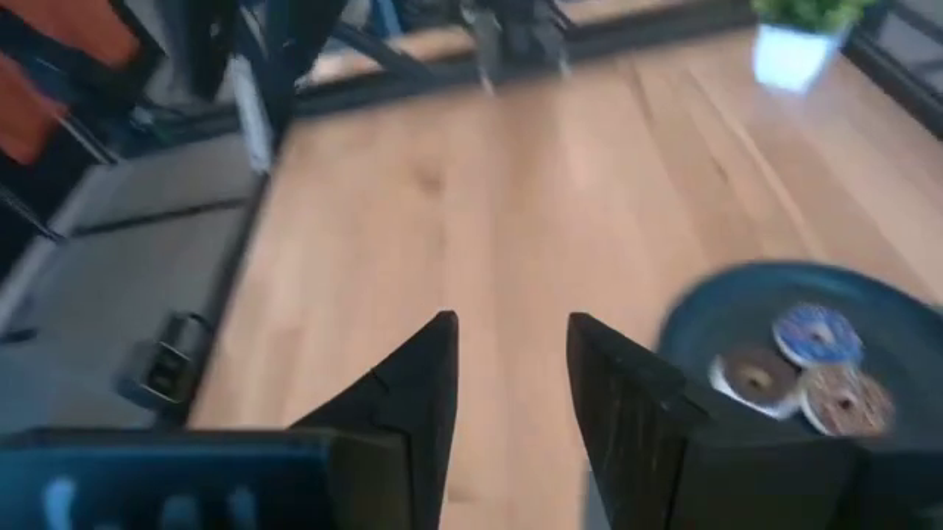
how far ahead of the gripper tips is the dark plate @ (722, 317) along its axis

Roughly 0.229 m

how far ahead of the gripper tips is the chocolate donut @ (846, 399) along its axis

Roughly 0.154 m

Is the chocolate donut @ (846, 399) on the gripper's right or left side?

Right

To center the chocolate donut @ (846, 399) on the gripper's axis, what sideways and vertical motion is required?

0.228 m right / 0.128 m down

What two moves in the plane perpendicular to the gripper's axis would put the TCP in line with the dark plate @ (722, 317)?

0.182 m right / 0.108 m down

